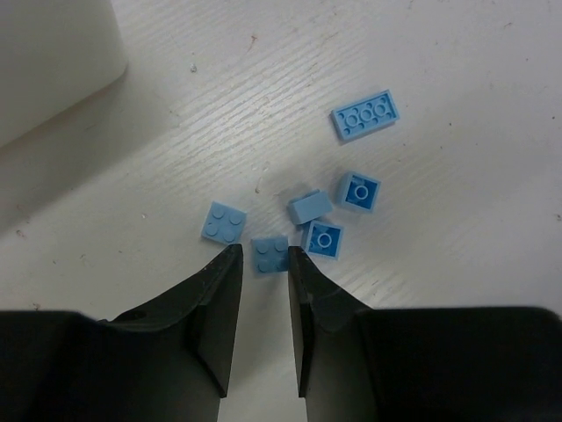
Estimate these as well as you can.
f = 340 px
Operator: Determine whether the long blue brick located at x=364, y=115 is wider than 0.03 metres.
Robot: No.
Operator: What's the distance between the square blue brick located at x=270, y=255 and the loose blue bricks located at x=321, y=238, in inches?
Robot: 1.0 inches.
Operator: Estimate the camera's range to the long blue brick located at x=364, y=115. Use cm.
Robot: 17.0 centimetres.
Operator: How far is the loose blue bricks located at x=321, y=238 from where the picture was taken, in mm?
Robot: 160 millimetres.
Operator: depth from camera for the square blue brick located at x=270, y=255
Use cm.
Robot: 15.7 centimetres.
